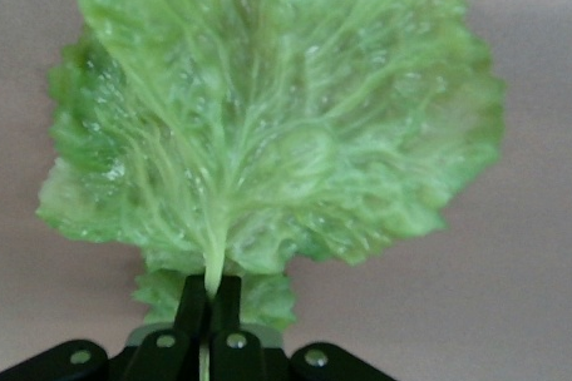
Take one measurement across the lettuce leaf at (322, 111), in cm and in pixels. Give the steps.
Real span ≈ 13.2 cm
Endpoints: (51, 89), (502, 127)
Span in the image = √((502 − 51)² + (127 − 89)²) = 453 px
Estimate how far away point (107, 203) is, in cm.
13.8
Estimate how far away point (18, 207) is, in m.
0.156
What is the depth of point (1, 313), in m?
0.171
